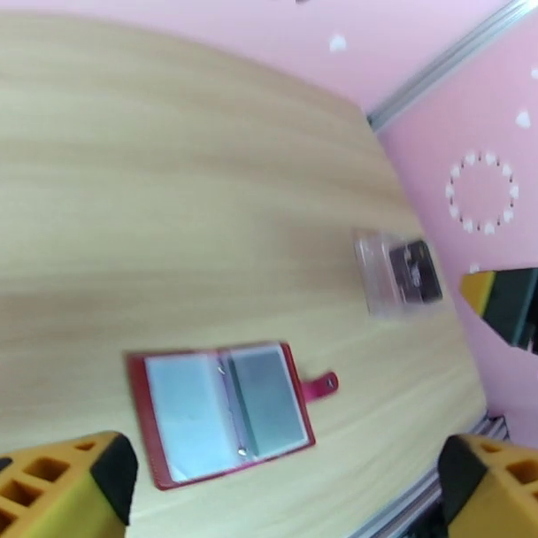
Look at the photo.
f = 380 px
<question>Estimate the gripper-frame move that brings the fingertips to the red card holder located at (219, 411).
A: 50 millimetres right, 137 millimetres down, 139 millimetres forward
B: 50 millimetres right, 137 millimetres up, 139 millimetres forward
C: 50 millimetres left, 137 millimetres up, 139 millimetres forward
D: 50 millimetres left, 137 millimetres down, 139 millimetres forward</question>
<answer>D</answer>
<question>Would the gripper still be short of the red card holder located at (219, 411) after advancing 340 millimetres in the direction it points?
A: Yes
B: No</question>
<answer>B</answer>
